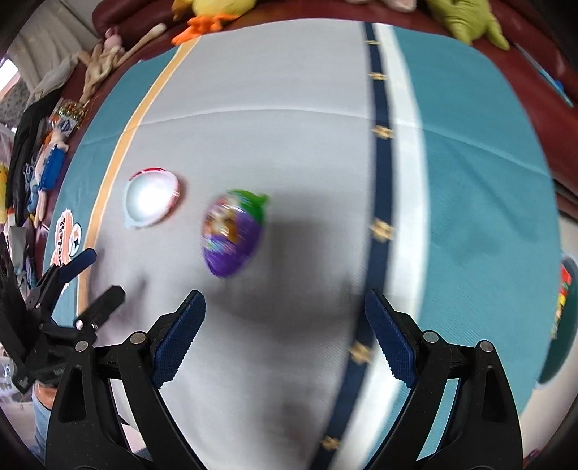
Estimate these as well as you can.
Input: Sanity check: how long is the purple wrapper really (inches)?
Output: 2.7
Input: Along the viewing direction, how far away is the purple wrapper (inches)?
Output: 5.9
Input: Please tell me the depth of the white shell as seen from the camera. [inches]
Output: 7.1
